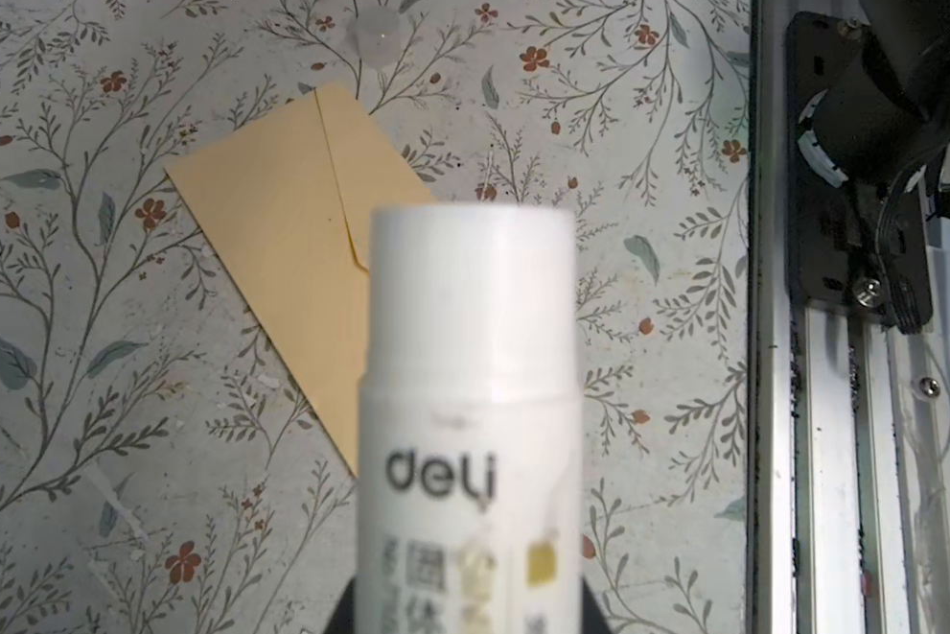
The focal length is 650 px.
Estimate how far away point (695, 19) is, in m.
0.427
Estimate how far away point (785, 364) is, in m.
0.323
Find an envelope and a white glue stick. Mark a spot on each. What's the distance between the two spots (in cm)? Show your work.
Envelope: at (285, 187), depth ≈ 34.7 cm
White glue stick: at (471, 391), depth ≈ 6.1 cm
Offset in the image plane ≈ 10.4 cm
Depth offset = 34.7 − 6.1 = 28.6 cm
Distance = √(offset in the image plane² + depth offset²) = √(10.4² + 28.6²) = 30.4 cm
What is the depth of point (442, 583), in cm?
6.0
